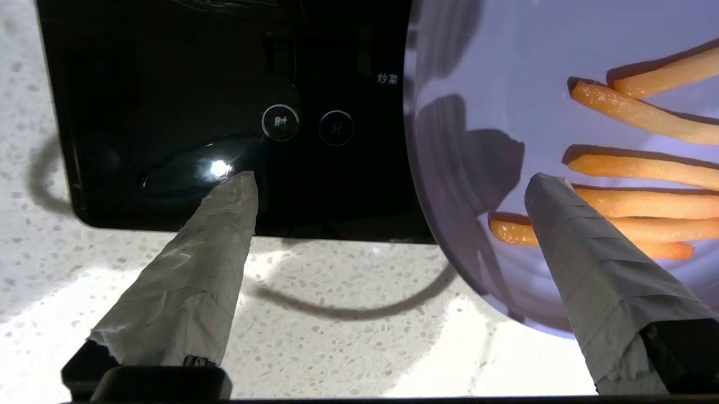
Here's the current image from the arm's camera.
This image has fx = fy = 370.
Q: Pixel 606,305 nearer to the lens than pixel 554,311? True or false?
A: true
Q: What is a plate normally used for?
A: A plate is normally used for holding and serving food.
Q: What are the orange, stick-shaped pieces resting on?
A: They are resting on a light purple plate or shallow dish.
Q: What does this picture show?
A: Two tape-wrapped gripper fingers reach over a speckled pale surface with a glossy black panel and a light purple dish holding orange, fry-like sticks.
